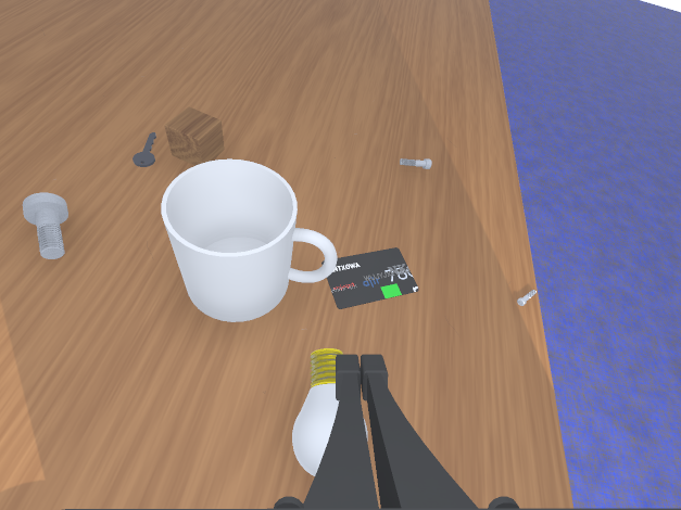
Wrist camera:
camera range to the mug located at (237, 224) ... 33.5 centimetres
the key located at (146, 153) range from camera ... 39.3 centimetres
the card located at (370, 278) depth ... 35.4 centimetres
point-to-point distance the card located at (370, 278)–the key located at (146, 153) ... 27.7 centimetres
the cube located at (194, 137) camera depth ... 36.7 centimetres
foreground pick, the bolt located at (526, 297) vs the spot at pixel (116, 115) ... the bolt located at (526, 297)
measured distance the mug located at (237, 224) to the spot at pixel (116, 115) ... 23.0 centimetres
